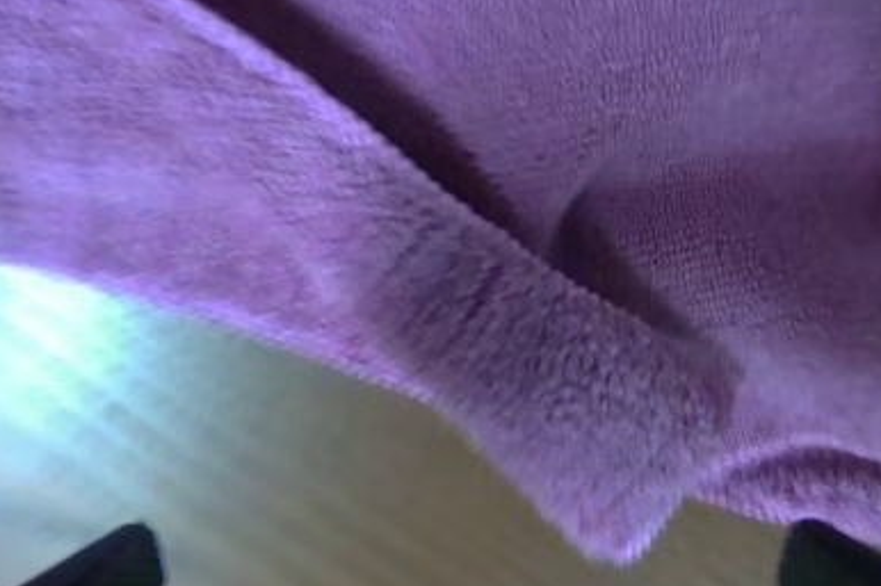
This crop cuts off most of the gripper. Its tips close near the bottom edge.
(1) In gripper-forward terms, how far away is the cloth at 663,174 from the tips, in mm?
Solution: Still 72 millimeters.
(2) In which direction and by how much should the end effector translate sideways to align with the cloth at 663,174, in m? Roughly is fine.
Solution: Close to 0.04 meters right.
